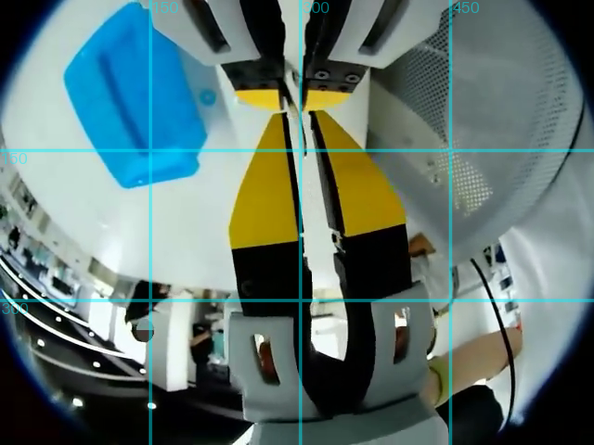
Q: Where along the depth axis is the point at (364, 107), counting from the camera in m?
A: Somewhere near 0.167 m.
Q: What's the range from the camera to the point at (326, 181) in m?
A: The point at (326, 181) sits about 0.062 m away.
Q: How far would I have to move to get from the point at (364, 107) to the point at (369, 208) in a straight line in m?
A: Around 0.156 m, point to point.
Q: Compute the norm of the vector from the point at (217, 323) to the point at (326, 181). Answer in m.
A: Around 2.263 m, point to point.
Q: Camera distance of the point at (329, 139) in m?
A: It's about 0.060 m away.
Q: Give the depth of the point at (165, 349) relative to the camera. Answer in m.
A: I'd estimate 2.128 m.
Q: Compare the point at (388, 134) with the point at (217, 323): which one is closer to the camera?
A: The point at (388, 134) is closer to the camera.
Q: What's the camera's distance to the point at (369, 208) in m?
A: About 0.055 m from the camera.
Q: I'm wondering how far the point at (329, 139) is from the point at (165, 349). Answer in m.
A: Best guess: 3.899 m.
